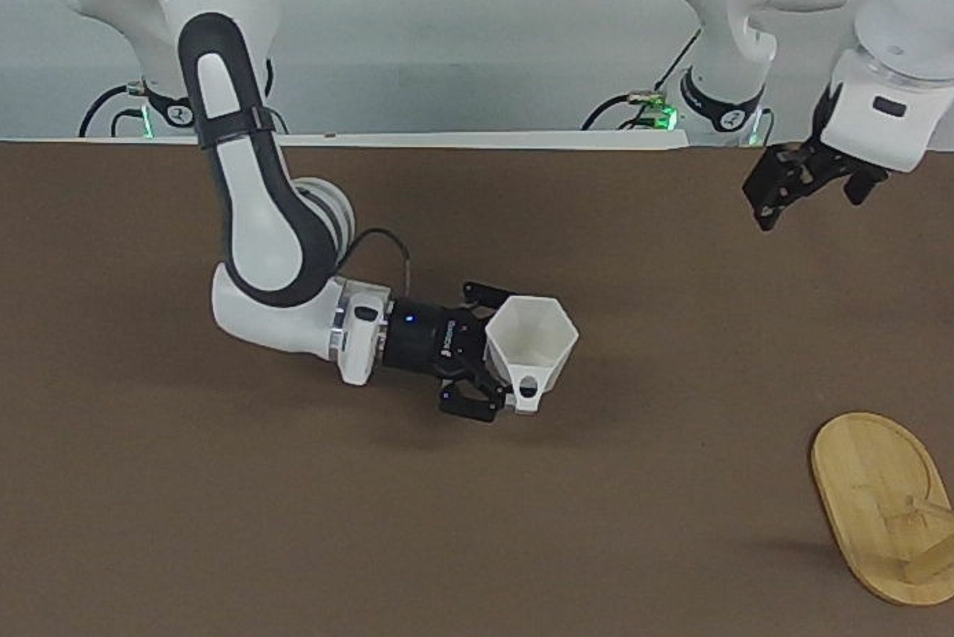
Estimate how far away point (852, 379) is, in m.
1.018
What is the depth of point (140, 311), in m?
1.060
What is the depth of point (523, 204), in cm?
118.0
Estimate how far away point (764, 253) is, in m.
1.133
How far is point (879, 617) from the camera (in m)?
0.858
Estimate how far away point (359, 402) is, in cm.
99.2
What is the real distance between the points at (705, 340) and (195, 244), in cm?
67.4
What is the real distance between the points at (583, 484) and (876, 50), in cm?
54.0
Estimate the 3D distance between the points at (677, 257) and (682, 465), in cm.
30.4
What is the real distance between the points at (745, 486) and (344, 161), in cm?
69.1
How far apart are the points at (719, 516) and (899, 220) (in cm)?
54.4
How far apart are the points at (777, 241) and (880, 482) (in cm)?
35.1
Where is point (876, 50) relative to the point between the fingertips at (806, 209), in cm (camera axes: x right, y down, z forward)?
-3.9, -8.3, -20.2
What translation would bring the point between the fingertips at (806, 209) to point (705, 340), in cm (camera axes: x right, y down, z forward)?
-0.5, 12.9, 27.9
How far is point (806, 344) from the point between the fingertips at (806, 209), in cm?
32.9
